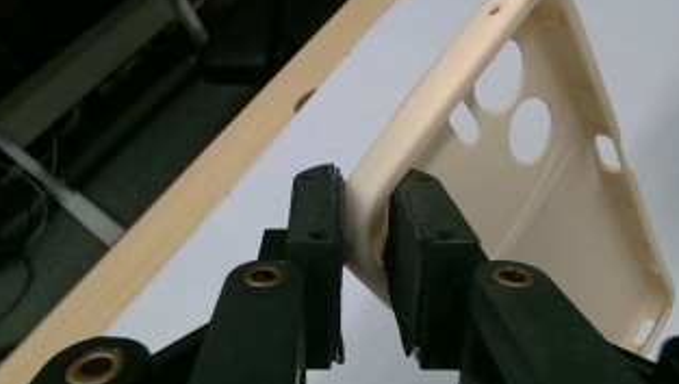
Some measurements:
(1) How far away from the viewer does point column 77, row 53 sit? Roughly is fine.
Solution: approx. 151 centimeters
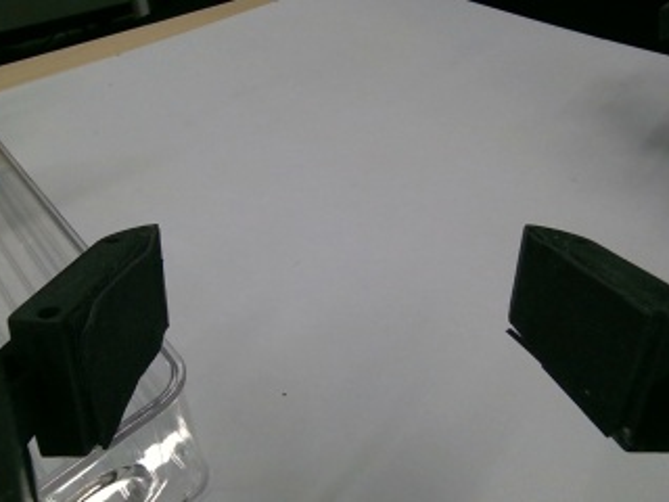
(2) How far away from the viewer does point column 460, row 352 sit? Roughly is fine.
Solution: approx. 21 centimeters
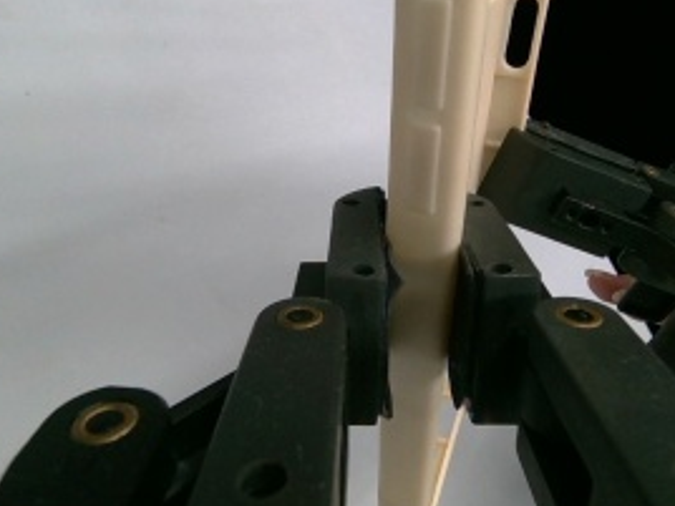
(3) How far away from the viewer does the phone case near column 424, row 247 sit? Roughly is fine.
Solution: approx. 9 centimeters
